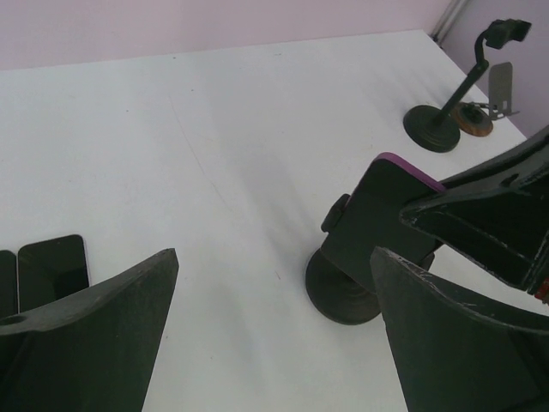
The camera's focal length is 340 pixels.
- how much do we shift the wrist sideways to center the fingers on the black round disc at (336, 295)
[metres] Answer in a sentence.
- Measured left/right from the fingertips, the black round disc at (336, 295) sits 0.08 m right.
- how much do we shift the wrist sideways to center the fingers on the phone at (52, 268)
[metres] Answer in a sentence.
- Measured left/right from the fingertips, the phone at (52, 268) sits 0.26 m left.
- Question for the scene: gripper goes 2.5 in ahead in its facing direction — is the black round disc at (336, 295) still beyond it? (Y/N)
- Y
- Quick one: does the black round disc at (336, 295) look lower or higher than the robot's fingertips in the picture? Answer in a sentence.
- The black round disc at (336, 295) is lower in the picture.
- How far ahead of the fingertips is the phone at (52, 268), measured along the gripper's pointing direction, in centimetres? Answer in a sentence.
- The phone at (52, 268) lies ahead of the gripper tips, along the gripper axis, by 11 cm.
